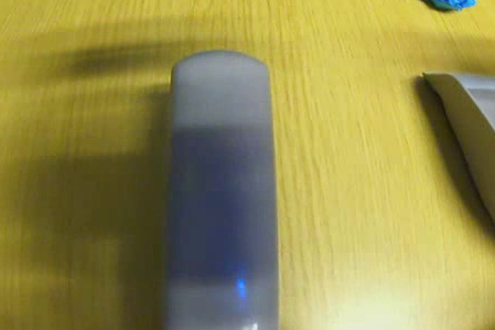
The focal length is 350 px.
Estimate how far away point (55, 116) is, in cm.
16.4
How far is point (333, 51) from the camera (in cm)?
17.7
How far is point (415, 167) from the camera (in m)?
0.165
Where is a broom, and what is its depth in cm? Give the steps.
Position in the image: (222, 233)
Opposite edges: (164, 323), (278, 323)
Span in pixels = 278 - 164 = 114 px
Real span ≈ 3.6 cm
Distance = focal length * real span / span in pixels = 350 * 3.6 / 114 = 11.1 cm
